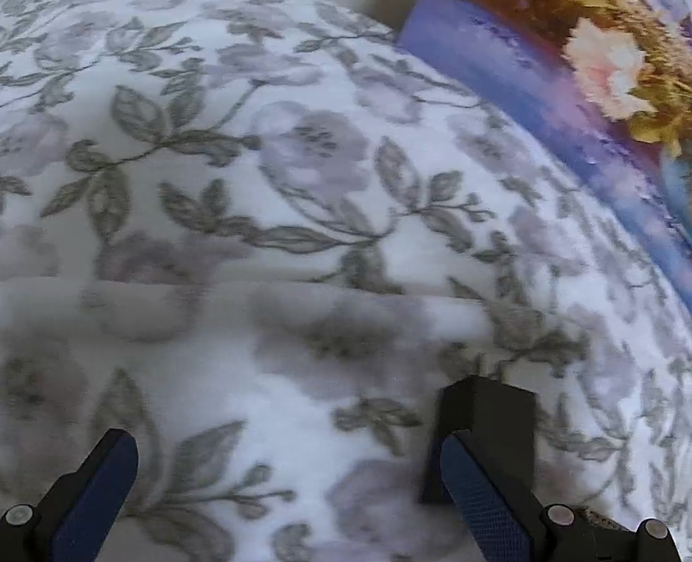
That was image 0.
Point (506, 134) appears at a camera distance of 10.3 inches.
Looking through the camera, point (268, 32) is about 9.3 inches away.
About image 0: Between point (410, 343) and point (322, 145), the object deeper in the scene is point (322, 145).
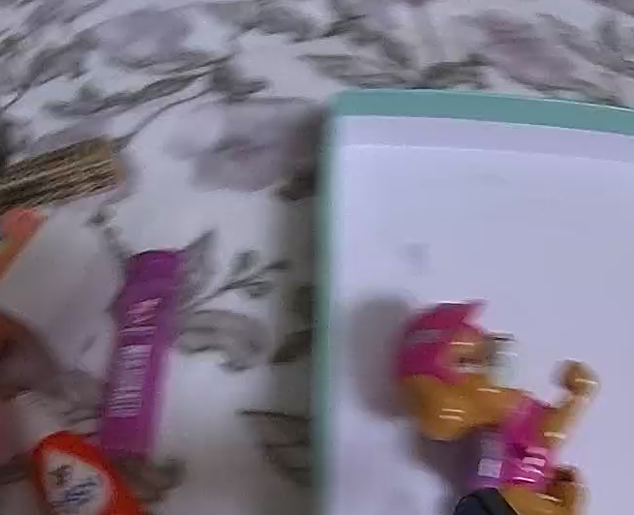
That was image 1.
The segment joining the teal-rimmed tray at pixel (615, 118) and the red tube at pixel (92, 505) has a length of 10.0 inches.
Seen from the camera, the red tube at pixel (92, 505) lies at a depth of 6.1 inches.
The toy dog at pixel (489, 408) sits 6.3 inches from the camera.
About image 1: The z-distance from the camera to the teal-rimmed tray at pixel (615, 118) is 9.4 inches.
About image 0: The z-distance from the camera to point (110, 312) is 4.8 inches.
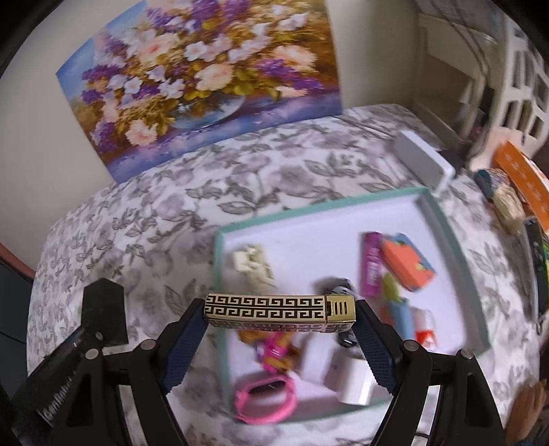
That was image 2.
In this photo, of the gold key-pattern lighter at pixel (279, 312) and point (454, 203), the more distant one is point (454, 203).
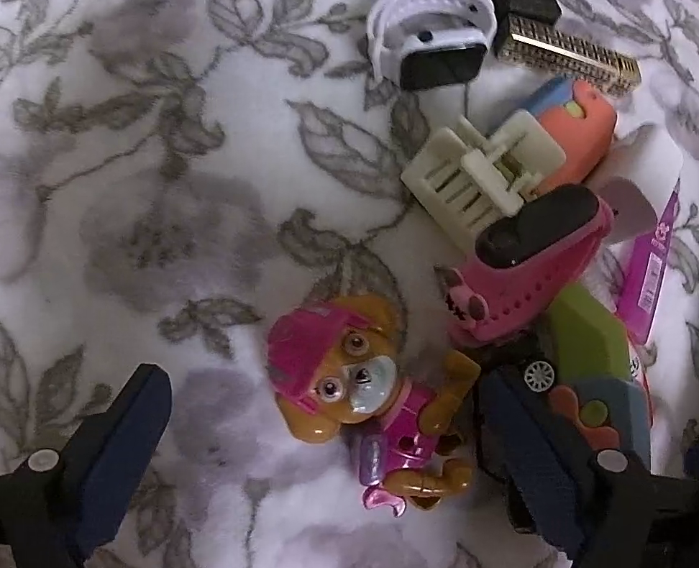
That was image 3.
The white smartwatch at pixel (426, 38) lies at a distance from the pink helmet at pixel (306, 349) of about 4.5 inches.
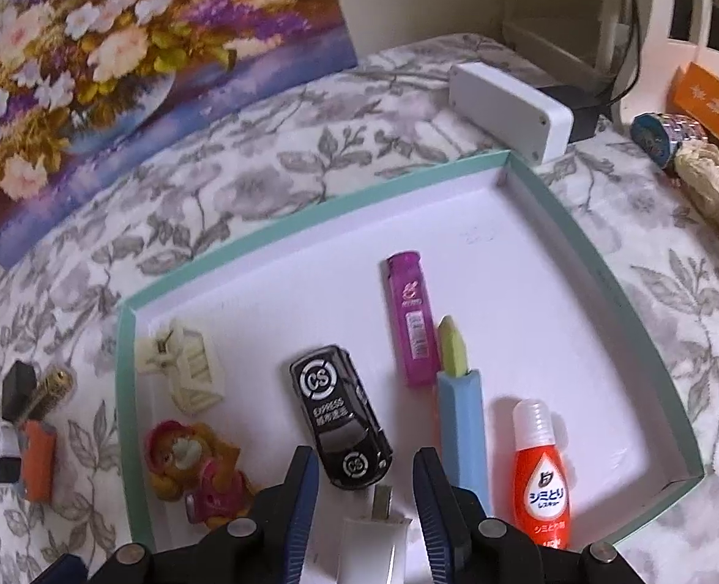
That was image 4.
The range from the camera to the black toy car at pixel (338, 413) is 6.2 inches.
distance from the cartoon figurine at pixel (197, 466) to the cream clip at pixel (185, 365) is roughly 2.2 inches
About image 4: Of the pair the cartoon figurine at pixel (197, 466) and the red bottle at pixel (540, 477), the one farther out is the cartoon figurine.
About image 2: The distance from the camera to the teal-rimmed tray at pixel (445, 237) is 8.2 inches.
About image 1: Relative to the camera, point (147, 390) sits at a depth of 7.3 inches.
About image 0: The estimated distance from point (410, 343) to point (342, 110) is 5.5 inches.
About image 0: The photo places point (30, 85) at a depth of 6.4 inches.
